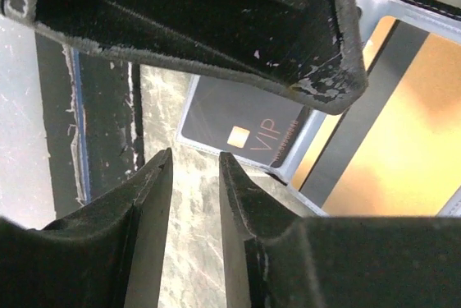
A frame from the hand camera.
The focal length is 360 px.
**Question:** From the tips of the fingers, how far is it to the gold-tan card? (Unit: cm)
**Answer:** 8.0 cm in a straight line.

